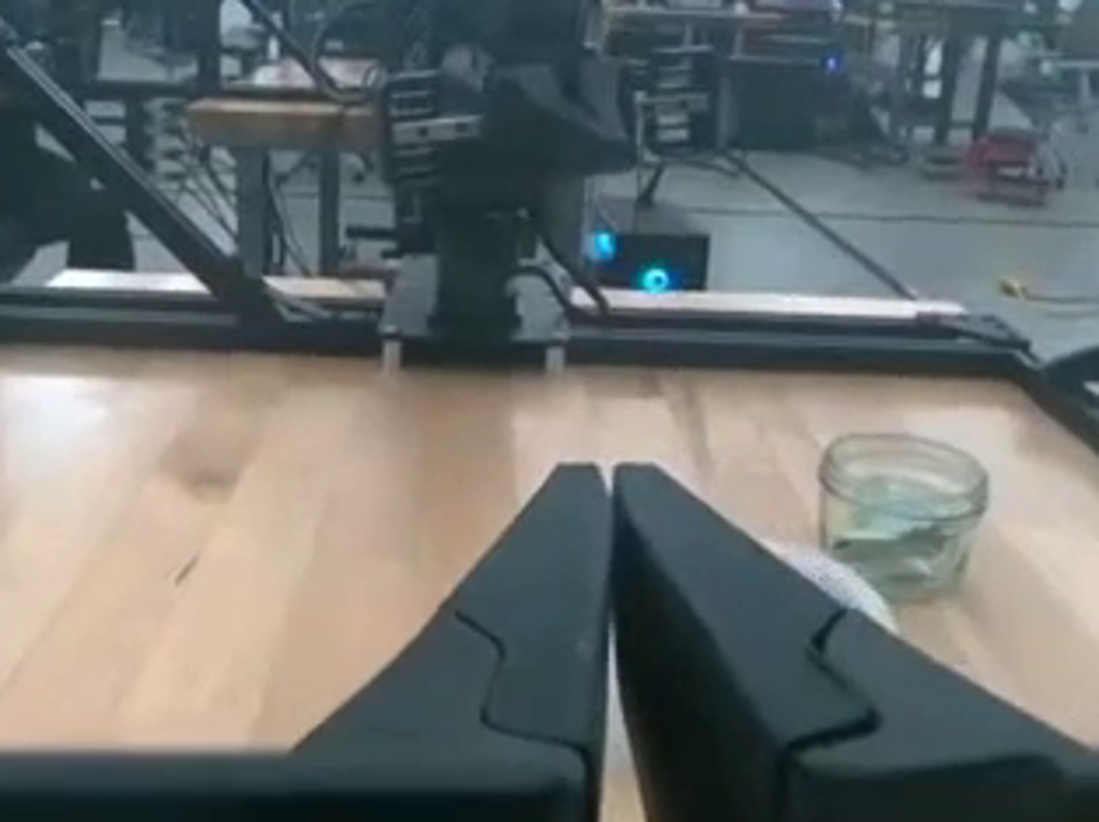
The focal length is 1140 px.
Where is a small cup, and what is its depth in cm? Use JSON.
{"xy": [904, 484], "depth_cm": 49.5}
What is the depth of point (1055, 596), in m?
0.496
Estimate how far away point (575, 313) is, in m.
0.796
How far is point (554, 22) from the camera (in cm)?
59.0
